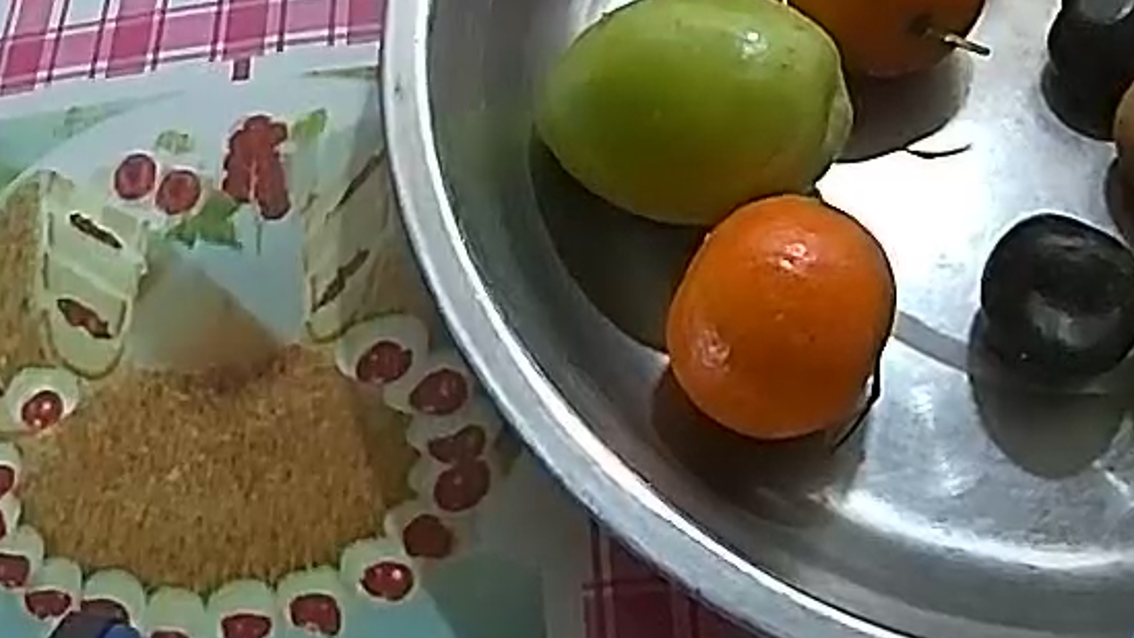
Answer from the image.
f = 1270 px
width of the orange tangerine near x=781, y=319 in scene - 3.1cm
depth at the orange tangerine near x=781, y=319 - 17.9cm
